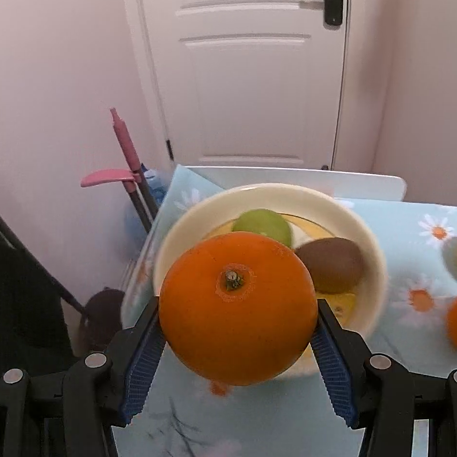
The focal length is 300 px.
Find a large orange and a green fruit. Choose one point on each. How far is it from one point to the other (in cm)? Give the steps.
Large orange: at (237, 303), depth ≈ 8.4 cm
Green fruit: at (266, 222), depth ≈ 24.9 cm
Difference across the image ≈ 3.5 cm
Depth difference = 24.9 − 8.4 = 16.5 cm
Straight-line distance = √(difference across the image² + depth difference²) = √(3.5² + 16.5²) = 16.9 cm
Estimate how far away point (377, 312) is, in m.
0.204
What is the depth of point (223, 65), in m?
1.019
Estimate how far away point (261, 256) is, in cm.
9.7
